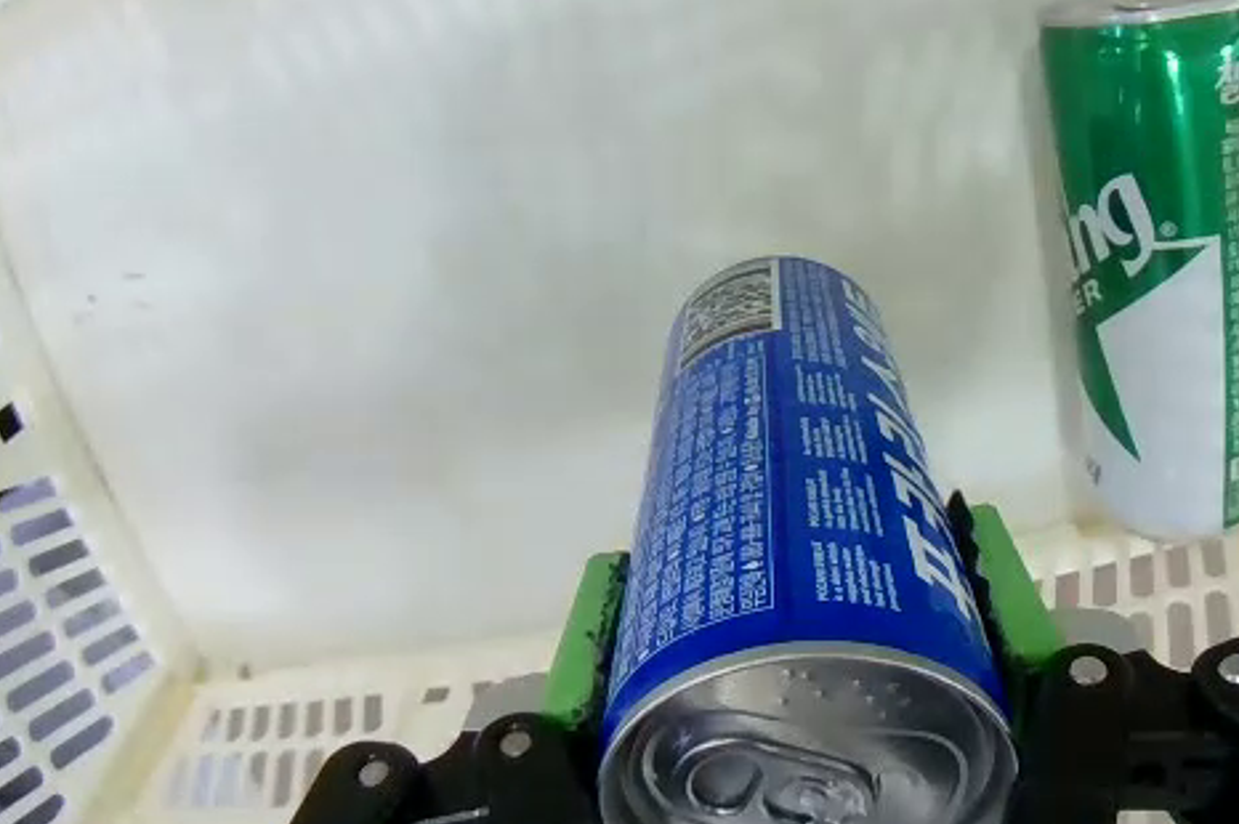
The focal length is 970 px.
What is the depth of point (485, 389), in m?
0.26
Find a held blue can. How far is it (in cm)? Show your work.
Position in the image: (790, 461)
Endpoints: (626, 583), (971, 583)
Apparent size = 971 − 626 = 345 px
Actual size ≈ 4.6 cm
Depth = focal length × actual size / apparent size = 970 × 4.6 / 345 = 12.9 cm
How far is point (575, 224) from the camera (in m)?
0.24
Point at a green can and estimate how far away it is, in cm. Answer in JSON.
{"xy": [1168, 259], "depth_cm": 19.7}
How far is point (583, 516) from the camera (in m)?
0.28
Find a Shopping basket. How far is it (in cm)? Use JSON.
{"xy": [421, 89], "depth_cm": 22.7}
